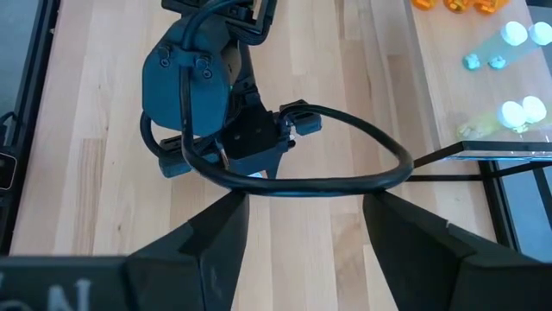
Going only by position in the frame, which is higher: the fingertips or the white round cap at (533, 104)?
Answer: the white round cap at (533, 104)
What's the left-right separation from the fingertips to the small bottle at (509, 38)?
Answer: right by 0.251 m
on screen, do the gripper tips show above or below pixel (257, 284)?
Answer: above
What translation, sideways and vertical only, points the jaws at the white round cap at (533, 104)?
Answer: right by 0.255 m, up by 0.004 m
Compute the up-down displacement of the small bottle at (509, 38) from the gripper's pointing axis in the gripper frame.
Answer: up by 0.069 m
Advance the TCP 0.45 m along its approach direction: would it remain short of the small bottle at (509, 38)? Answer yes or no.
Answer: no
